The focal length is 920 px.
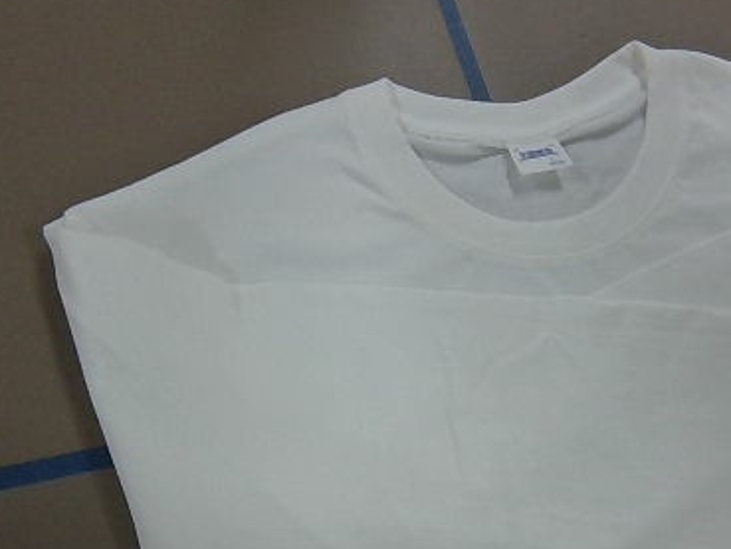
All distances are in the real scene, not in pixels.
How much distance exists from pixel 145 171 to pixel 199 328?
9.0 cm

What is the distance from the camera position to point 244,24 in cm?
51.5

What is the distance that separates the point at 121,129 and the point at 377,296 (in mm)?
156

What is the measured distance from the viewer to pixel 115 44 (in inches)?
19.62

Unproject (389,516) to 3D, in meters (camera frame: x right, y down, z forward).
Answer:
(0.011, 0.108, 0.404)

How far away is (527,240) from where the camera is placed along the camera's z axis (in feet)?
1.567

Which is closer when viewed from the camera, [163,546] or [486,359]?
[163,546]

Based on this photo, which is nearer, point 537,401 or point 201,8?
point 537,401

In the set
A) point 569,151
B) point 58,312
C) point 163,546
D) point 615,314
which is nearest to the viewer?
point 163,546

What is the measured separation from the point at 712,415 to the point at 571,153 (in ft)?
0.517

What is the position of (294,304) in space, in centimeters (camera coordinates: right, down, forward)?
(-3.4, 1.4, 44.3)

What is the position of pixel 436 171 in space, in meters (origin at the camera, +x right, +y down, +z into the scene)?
(0.037, -0.054, 0.489)

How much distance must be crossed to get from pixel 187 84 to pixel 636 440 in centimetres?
29.1

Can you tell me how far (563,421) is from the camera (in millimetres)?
436

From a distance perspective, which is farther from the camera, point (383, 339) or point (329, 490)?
point (383, 339)

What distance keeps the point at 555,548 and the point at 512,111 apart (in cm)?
23.7

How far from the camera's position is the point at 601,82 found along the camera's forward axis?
53.1cm

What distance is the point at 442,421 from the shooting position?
42.8cm

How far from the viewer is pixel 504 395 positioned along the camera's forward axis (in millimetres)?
437

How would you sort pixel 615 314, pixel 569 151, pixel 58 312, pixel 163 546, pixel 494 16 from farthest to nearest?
pixel 494 16 → pixel 569 151 → pixel 615 314 → pixel 58 312 → pixel 163 546

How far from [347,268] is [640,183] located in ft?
0.560

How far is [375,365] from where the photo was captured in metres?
0.435

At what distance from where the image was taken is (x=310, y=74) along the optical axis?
0.506 metres
